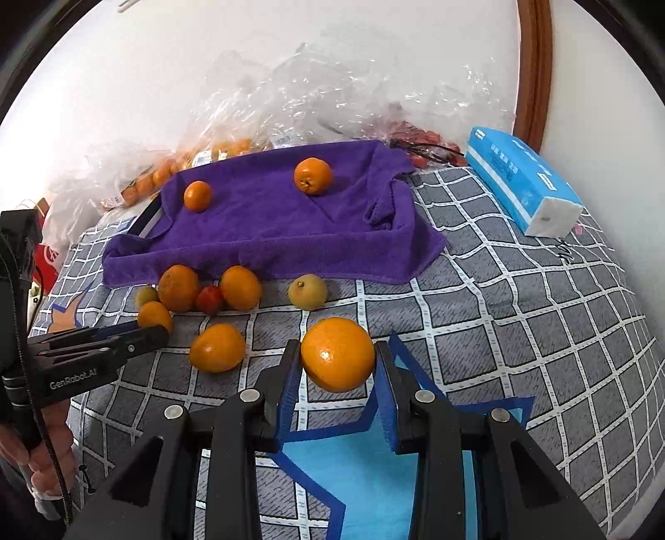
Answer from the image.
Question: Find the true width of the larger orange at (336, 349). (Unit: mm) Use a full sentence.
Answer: Edge to edge, the larger orange at (336, 349) spans 30 millimetres.

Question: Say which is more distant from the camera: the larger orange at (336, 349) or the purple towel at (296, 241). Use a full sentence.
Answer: Depth comparison of the larger orange at (336, 349) and the purple towel at (296, 241): the farther is the purple towel.

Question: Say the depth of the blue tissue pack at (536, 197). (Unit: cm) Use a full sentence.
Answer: From where the picture was taken, the blue tissue pack at (536, 197) is about 17.8 centimetres away.

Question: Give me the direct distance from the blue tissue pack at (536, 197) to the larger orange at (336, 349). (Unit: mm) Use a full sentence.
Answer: The actual distance between the blue tissue pack at (536, 197) and the larger orange at (336, 349) is close to 232 millimetres.

